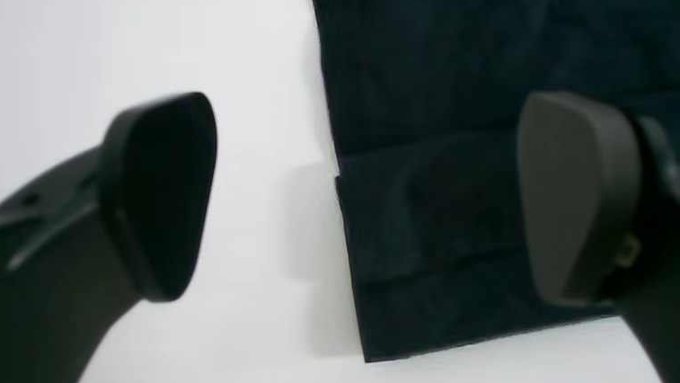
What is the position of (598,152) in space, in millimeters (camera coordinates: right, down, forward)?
(38, -6, 68)

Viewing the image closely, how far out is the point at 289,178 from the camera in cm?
24.3

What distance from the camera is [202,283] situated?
25.4 cm

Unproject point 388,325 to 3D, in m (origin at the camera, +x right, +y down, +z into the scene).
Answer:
(0.023, 0.062, 0.231)

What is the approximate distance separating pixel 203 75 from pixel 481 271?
0.167m

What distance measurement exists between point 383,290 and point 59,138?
0.612 ft

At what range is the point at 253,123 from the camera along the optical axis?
0.246 meters

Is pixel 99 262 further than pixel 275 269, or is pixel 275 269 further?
pixel 275 269

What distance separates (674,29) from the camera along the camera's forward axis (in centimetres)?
21.3

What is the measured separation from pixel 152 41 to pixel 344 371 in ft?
0.630

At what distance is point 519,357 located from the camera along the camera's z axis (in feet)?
0.729

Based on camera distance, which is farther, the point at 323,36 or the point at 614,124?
the point at 323,36

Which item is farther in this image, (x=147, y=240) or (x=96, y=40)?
(x=96, y=40)

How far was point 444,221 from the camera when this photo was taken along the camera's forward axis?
22.6 centimetres

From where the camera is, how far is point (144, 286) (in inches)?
3.42

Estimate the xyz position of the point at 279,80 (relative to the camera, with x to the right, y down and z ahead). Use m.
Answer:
(-0.030, -0.056, 0.243)

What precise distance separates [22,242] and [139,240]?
16 mm

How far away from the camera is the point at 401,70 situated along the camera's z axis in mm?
231

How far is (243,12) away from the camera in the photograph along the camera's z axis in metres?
0.247

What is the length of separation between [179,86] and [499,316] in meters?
0.193
